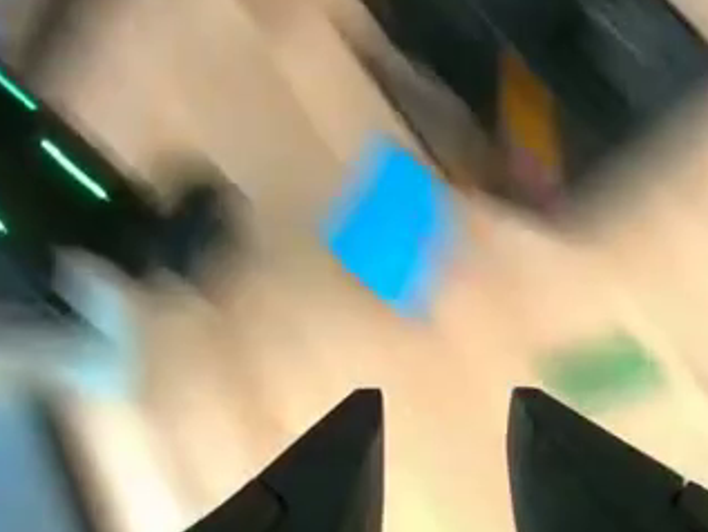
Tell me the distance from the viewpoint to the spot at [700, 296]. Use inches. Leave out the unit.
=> 12.7
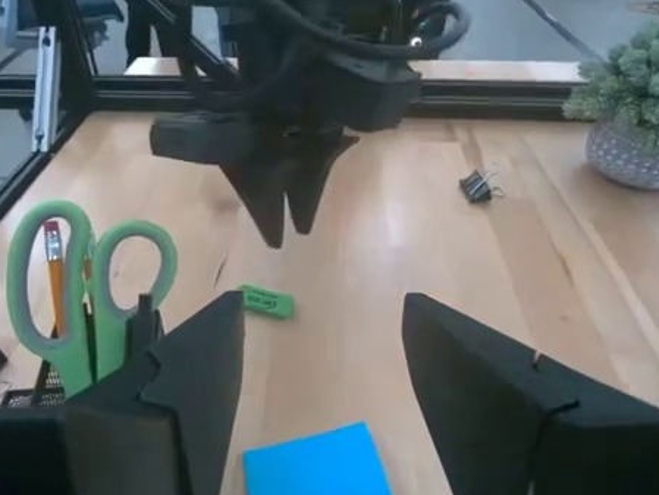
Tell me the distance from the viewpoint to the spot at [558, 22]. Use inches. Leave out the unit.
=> 140.4
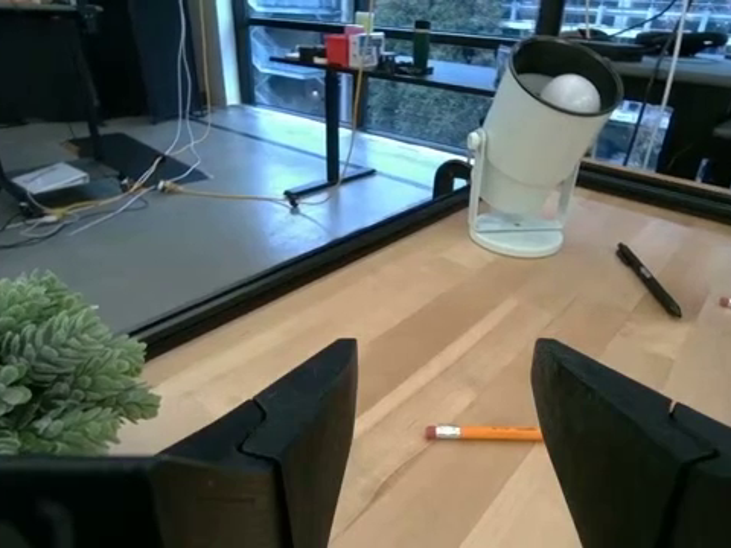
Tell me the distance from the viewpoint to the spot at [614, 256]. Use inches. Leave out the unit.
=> 20.6
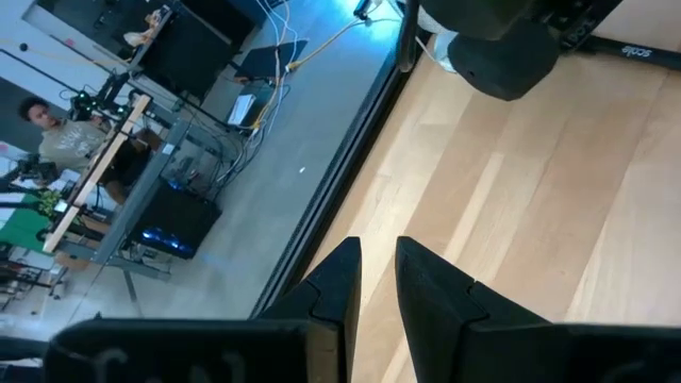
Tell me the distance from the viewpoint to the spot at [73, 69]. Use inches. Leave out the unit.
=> 103.1
